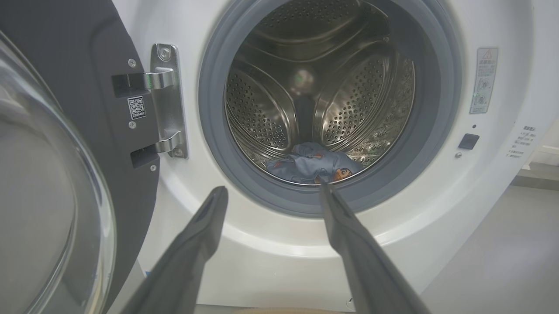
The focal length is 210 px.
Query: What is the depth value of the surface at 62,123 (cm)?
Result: 10.8cm.
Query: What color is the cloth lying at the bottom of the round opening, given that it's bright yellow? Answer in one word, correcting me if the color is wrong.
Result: Blue
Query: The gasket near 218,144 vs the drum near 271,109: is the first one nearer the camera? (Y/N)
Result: Y.
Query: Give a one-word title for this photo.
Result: Laundry
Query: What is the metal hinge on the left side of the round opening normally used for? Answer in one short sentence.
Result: It holds the door on and lets it swing open and shut.
